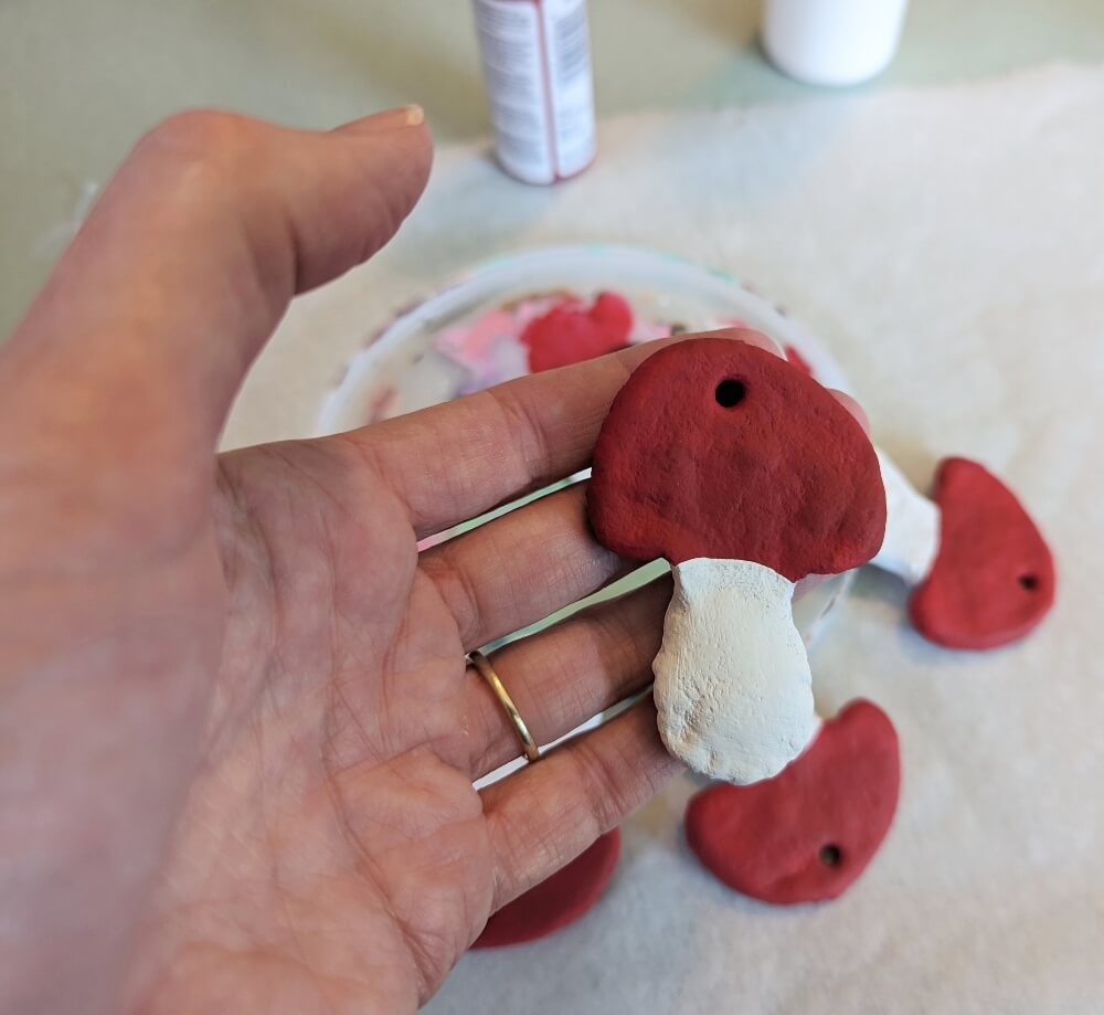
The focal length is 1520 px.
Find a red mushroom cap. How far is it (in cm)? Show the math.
Position in the image: (734, 464)
Endpoints: (600, 433), (884, 504)
Size in the image = sqrt((884 - 600)^2 + (504 - 433)^2) = 293 px
Real size ≈ 4.6 cm
Depth = focal length * real size / size in the image = 1520 * 4.6 / 293 = 23.9 cm
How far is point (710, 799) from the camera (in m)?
0.272
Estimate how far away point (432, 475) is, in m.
0.248
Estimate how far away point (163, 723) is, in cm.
20.1
